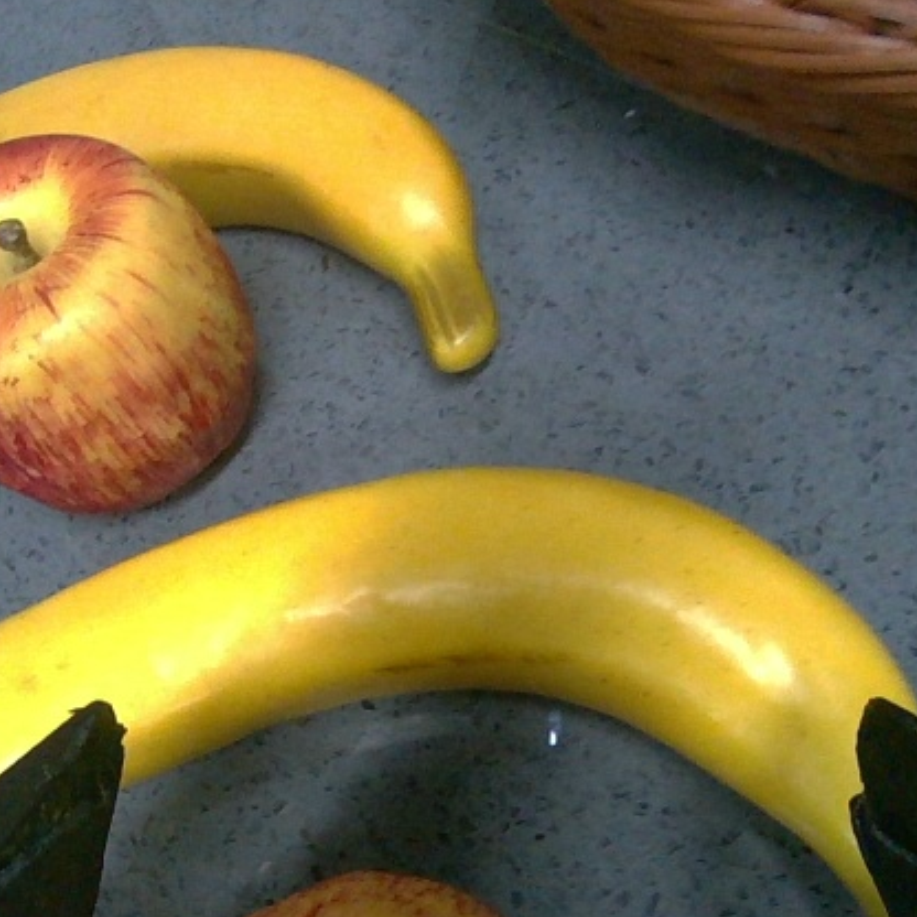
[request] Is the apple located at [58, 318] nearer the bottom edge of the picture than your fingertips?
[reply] No.
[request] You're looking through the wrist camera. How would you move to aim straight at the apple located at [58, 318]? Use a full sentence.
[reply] The offset is 66 millimeters to the left and 26 millimeters up.
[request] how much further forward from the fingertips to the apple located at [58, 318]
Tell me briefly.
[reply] Approx. 71 millimeters.
